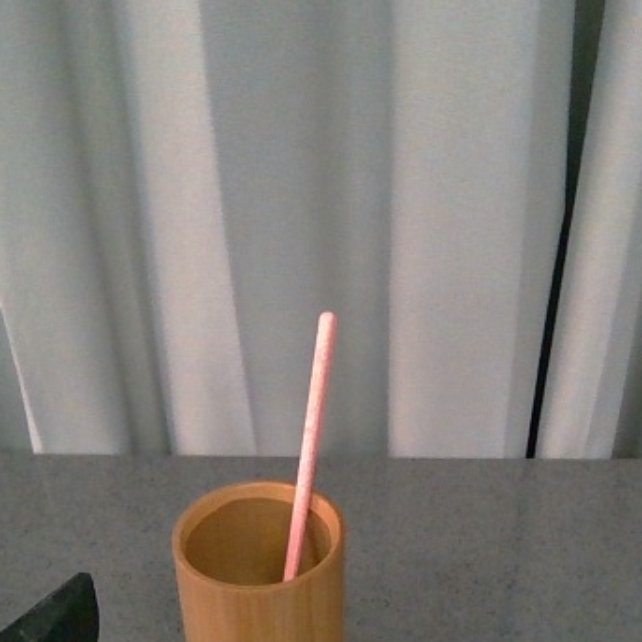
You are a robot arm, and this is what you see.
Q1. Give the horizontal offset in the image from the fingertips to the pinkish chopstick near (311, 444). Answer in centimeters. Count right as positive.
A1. -1.7

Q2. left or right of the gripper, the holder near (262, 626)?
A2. left

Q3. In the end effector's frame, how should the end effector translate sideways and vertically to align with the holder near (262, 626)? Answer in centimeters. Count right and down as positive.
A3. (-3.7, 16.9)

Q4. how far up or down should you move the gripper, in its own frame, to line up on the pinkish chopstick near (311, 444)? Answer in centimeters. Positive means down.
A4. 12.2

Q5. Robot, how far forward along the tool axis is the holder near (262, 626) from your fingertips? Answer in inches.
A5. 6.4

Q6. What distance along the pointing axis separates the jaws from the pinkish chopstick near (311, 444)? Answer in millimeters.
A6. 240

